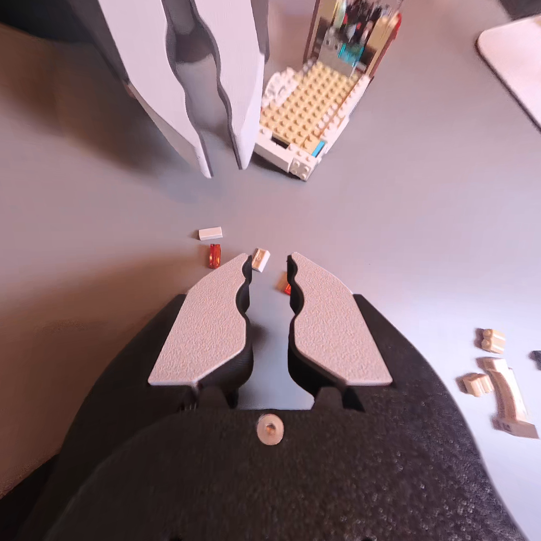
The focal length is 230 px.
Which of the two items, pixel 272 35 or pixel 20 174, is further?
pixel 272 35

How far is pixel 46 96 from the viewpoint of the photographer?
177mm

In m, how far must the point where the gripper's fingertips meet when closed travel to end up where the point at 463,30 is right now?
0.368

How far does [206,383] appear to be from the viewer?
2.51 inches

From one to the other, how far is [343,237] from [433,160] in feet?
0.407

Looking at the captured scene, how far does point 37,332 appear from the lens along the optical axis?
0.456 feet

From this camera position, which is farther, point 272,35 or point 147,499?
point 272,35

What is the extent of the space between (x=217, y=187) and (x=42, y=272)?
0.425 feet

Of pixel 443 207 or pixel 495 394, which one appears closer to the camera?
pixel 495 394

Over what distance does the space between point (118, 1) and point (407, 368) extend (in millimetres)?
184

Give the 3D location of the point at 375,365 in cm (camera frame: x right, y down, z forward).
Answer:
(3.1, 2.8, 6.7)

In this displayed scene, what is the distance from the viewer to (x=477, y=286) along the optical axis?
0.185 metres

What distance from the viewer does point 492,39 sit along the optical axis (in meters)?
0.258

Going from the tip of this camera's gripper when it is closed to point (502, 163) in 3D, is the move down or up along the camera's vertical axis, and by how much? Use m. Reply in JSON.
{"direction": "up", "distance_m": 0.095}

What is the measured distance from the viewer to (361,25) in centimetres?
16.9

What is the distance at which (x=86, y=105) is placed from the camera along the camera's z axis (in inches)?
7.08

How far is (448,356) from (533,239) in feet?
0.470

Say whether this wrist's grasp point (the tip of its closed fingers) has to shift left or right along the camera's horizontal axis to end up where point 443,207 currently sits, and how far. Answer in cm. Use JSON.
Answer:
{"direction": "right", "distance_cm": 15.2}

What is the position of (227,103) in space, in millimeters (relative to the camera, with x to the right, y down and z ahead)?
(-23, -90, 123)

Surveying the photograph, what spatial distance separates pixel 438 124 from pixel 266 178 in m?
0.185

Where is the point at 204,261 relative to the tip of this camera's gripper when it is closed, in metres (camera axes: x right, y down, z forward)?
(-0.047, 0.002, 0.018)

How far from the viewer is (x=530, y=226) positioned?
0.206m

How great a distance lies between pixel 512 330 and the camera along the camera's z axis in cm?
18.0

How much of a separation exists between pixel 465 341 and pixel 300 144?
196mm

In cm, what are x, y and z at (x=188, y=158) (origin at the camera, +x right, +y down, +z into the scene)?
(-4.8, -6.6, 13.4)

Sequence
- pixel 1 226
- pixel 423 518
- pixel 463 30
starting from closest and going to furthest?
pixel 423 518 → pixel 1 226 → pixel 463 30

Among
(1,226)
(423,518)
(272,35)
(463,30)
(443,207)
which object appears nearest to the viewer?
(423,518)
